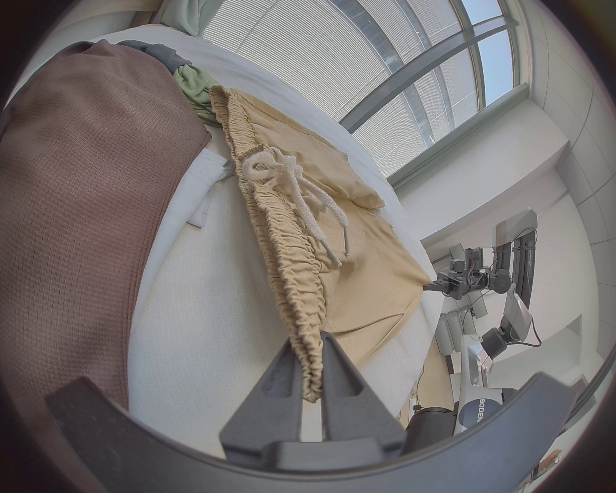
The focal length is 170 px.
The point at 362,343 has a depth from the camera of 17 cm.
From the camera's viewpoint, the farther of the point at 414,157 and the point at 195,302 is the point at 414,157.
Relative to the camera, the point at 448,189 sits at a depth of 151 cm.
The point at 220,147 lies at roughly 17 cm from the camera.
